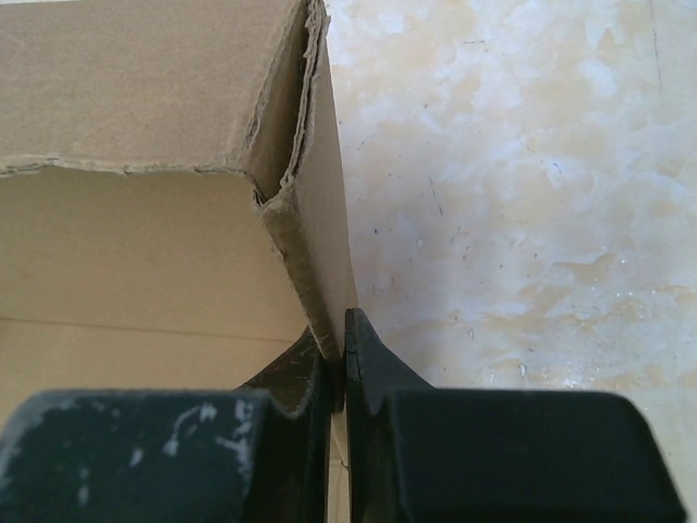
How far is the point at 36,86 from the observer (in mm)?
80

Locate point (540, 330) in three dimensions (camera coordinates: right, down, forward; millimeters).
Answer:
(97, 33, 213)

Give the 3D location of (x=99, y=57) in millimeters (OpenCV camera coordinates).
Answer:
(-49, -41, 83)

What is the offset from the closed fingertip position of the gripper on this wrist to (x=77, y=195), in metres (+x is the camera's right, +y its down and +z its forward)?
(-0.097, -0.046, 0.008)

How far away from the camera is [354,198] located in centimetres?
25.4

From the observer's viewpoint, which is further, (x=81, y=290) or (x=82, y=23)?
(x=81, y=290)

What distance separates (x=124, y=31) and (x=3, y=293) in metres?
0.208

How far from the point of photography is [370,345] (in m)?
0.107

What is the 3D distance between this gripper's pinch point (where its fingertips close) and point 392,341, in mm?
89

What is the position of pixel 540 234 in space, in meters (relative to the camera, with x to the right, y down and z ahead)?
(0.101, -0.016, 0.223)

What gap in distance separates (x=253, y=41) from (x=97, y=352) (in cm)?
23.5

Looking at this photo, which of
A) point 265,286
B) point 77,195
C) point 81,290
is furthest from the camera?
point 81,290

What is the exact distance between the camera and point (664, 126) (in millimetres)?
219

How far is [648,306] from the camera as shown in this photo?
0.204 meters

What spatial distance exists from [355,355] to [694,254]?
0.197 metres

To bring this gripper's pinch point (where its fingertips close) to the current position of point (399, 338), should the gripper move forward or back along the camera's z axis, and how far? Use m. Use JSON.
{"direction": "forward", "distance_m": 0.081}

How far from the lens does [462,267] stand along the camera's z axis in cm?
23.0

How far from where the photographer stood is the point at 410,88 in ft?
0.854

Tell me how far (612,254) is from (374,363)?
17.5 cm

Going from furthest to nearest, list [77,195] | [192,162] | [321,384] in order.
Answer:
1. [77,195]
2. [321,384]
3. [192,162]

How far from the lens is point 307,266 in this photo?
77mm

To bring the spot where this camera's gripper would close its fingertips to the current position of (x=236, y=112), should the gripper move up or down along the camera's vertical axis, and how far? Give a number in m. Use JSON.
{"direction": "up", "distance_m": 0.044}

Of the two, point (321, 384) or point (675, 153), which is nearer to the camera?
point (321, 384)

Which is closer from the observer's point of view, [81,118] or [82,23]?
[81,118]

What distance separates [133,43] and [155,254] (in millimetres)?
114

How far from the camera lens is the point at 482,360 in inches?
8.55
